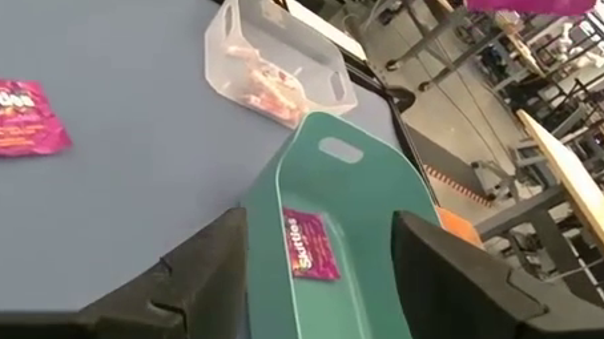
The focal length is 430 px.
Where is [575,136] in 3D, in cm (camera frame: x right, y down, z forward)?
(255.6, -31.7, 411.4)

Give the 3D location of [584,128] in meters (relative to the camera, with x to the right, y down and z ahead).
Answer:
(2.629, -0.390, 4.090)

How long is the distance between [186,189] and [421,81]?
417.6 cm

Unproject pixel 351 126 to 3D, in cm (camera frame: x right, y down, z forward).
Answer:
(4.9, -4.3, 43.0)

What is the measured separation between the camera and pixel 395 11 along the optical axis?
14.235ft

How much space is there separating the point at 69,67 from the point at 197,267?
1.234 ft

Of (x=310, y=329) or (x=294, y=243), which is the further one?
(x=294, y=243)

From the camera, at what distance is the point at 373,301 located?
468 mm

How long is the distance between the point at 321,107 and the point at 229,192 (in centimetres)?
20.6

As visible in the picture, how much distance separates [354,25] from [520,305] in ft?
13.16

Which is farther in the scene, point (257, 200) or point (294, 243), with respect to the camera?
point (294, 243)

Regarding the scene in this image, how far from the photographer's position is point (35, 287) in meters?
0.27

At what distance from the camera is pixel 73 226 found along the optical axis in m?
0.30

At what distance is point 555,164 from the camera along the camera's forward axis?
2.02 m

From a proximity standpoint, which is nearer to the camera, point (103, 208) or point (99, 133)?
point (103, 208)

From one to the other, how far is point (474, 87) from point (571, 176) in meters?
3.78

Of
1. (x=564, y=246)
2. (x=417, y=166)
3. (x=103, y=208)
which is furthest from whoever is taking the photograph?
(x=564, y=246)

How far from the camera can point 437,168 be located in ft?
10.86

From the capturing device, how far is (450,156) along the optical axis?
3.68m

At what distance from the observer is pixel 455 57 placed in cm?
441.1

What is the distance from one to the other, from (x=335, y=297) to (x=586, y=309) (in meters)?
0.41

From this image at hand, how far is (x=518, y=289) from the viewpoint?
0.07 meters

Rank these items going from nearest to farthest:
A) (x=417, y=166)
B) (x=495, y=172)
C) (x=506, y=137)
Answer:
(x=417, y=166) → (x=495, y=172) → (x=506, y=137)
